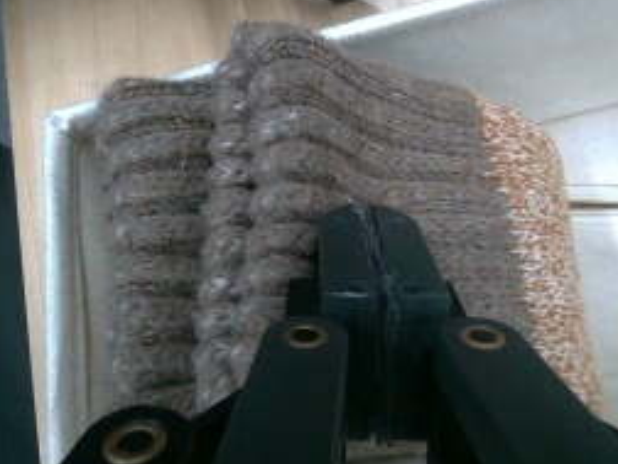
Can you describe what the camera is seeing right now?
A black gripper with its jaws together is positioned over a thick ribbed knit item, mostly grey-brown with a speckled orange and white section. The knit lies in a cream fabric-lined container on a light wood surface.
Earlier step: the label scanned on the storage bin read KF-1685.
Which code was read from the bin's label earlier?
KF-1685
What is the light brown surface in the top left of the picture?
It is a light wood surface with visible grain.
What's the straight distance from the point at (560, 219) over to the point @ (337, 197)?
~0.066 metres
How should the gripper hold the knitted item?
Gently pinch a fold of the fabric.
The point @ (337, 197) is how far from the camera?
~0.113 metres
How far into the scene is the point at (35, 357), counting from the camera?
~0.223 metres
